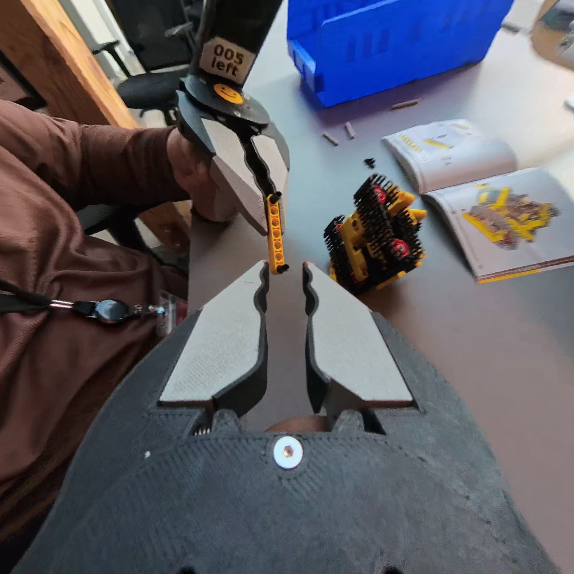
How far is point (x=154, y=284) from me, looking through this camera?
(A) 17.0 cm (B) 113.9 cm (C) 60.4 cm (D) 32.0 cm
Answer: (D)
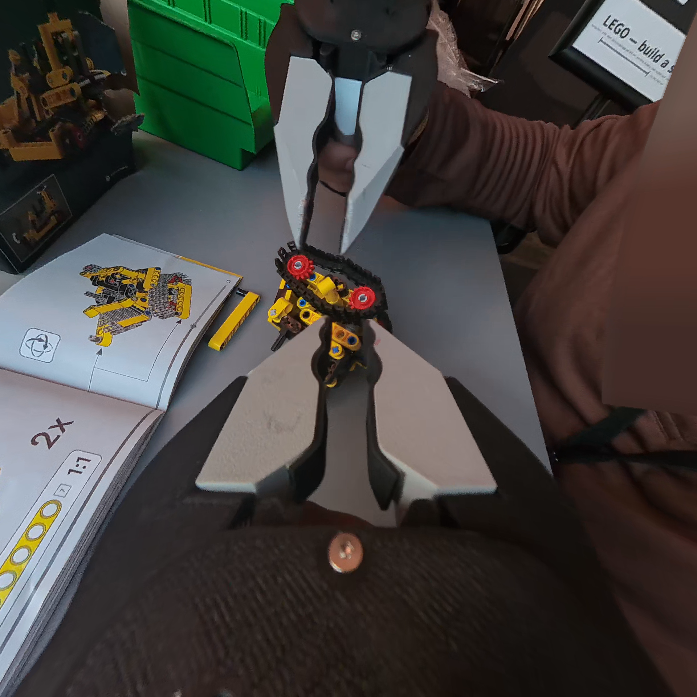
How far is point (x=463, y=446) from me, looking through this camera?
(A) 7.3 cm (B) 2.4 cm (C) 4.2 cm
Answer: (A)
